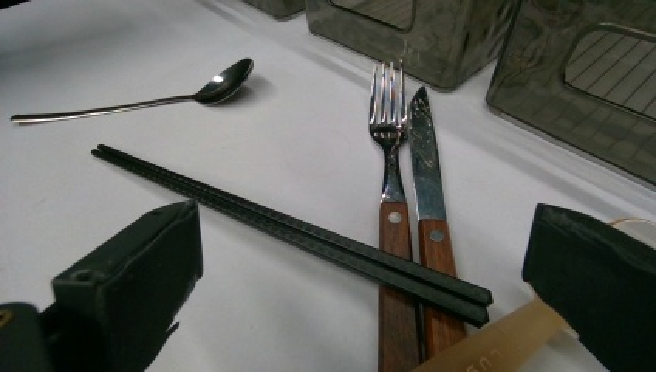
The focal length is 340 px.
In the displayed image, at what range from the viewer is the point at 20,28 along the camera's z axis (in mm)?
369

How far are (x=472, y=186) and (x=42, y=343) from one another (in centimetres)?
16.9

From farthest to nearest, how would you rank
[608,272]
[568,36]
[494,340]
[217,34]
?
[217,34] → [568,36] → [494,340] → [608,272]

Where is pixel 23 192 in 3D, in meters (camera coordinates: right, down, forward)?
(-0.182, 0.004, 0.201)

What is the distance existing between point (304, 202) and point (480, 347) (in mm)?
102

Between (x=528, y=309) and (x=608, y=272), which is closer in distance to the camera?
(x=608, y=272)

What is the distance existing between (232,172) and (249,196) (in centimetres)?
2.2

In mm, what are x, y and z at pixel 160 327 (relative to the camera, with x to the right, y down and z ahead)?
(-35, 30, 70)

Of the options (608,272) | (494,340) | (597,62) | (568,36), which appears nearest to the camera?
(608,272)

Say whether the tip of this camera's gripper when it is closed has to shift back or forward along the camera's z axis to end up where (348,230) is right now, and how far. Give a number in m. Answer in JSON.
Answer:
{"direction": "forward", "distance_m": 0.049}

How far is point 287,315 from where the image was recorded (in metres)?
0.138

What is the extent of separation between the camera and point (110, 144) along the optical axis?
0.728 ft

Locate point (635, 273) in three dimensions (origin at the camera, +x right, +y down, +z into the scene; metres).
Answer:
(0.054, 0.015, 0.059)

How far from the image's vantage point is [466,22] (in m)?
0.189

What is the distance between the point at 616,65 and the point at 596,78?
21 mm

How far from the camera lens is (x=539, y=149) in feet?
0.599

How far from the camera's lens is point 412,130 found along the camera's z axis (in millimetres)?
195

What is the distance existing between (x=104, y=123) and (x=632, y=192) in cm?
31.8

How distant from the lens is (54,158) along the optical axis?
0.716 feet

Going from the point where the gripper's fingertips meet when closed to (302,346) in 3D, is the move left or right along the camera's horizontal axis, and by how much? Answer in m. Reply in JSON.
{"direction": "left", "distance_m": 0.019}

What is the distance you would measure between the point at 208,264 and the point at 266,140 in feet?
0.279

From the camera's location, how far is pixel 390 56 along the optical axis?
0.238 meters

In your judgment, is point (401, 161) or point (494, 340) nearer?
point (494, 340)

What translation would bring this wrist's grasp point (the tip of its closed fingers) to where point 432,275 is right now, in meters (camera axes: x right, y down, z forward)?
(0.031, 0.027, 0.015)

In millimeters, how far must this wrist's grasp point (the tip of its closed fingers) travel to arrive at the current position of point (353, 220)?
53

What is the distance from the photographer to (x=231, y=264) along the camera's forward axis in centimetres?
15.5
